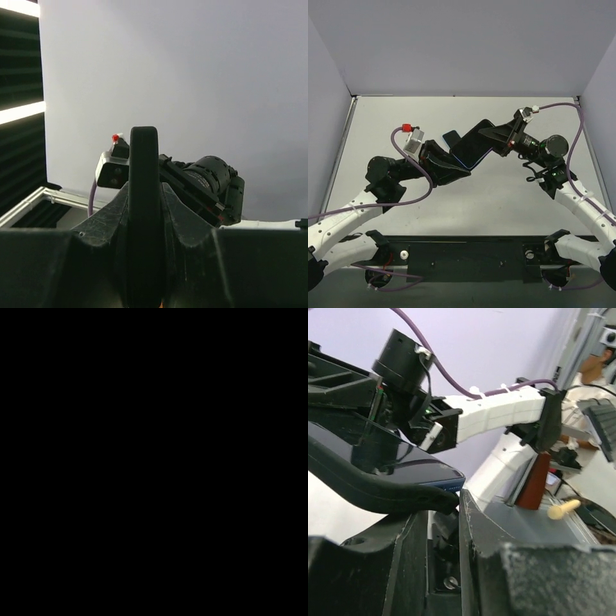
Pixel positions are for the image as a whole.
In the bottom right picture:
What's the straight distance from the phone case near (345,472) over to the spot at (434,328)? About 66.9cm
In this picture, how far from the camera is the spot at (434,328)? About 66.4cm
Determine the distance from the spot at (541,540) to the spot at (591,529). About 50.3cm
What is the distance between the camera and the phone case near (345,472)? About 10.0cm
